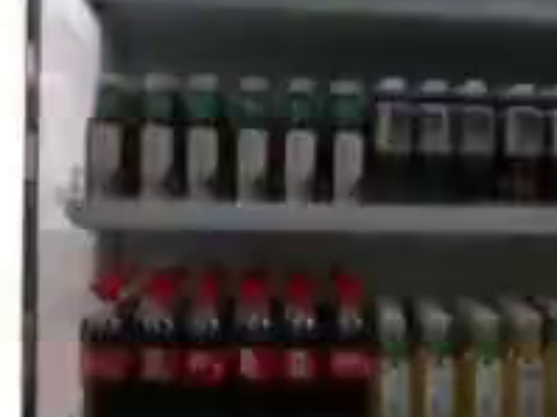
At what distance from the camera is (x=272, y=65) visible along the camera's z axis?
5.667 ft

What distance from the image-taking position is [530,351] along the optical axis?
1.404 metres

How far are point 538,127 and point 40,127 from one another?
74.8 centimetres

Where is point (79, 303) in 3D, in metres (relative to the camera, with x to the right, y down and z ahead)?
(-0.291, 0.145, 1.449)

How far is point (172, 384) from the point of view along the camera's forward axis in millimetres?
1395

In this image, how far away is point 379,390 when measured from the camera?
1.405 meters

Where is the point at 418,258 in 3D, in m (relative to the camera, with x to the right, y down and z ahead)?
(0.268, 0.095, 1.727)

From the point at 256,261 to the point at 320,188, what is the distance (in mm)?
287

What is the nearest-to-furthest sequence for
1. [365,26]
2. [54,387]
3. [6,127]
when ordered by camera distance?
1. [54,387]
2. [365,26]
3. [6,127]

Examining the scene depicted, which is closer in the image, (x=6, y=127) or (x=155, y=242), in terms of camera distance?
(x=155, y=242)

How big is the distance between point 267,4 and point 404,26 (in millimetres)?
228

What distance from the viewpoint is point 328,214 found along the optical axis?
141.7 cm

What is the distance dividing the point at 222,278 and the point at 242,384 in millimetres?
211

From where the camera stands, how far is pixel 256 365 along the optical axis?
1393 millimetres

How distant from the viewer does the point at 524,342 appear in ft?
4.635

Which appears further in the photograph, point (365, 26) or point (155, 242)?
point (155, 242)

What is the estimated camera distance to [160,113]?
1.460 m

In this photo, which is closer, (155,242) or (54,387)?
(54,387)

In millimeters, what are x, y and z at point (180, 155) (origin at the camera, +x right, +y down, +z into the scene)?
(-142, -80, 1450)

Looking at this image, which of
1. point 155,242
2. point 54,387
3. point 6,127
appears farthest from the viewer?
point 6,127

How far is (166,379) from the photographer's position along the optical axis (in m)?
1.392

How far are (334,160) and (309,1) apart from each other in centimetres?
25.1

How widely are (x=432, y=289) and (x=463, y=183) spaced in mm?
308
